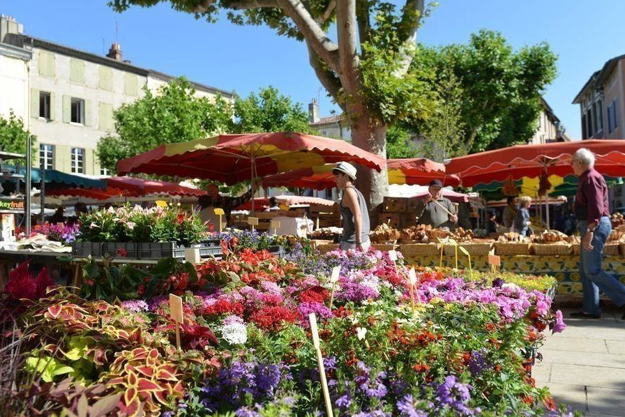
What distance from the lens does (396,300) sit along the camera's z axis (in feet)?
11.2

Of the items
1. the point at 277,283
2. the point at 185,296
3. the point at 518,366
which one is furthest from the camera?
the point at 277,283

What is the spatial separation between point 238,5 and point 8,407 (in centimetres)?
1023

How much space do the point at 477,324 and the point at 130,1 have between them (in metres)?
10.7

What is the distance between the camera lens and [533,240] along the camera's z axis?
7232mm

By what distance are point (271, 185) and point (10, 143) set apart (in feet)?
62.5

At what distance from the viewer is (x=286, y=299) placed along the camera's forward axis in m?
3.08

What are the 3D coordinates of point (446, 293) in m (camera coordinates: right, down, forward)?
(0.88, 0.56, 3.51)

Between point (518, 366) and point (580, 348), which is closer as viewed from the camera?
point (518, 366)

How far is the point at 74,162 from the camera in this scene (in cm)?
3529

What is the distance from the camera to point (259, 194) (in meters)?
23.5

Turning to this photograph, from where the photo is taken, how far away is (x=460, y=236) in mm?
7347

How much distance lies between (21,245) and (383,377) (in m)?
5.94

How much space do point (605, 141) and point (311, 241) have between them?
189 inches

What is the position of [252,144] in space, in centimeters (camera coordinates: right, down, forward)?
(-83, -88, 739)

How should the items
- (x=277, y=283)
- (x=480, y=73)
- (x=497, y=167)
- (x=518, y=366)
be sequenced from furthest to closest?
1. (x=480, y=73)
2. (x=497, y=167)
3. (x=277, y=283)
4. (x=518, y=366)

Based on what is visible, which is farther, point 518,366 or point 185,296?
point 185,296

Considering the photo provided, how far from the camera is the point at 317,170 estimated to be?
10551mm

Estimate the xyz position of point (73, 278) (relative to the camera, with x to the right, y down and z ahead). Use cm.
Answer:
(-265, 78, 599)

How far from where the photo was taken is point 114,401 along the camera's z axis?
1590 mm

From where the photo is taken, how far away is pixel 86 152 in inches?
1411

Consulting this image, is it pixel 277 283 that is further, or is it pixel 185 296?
pixel 277 283

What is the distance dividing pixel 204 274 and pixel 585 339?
3990 millimetres
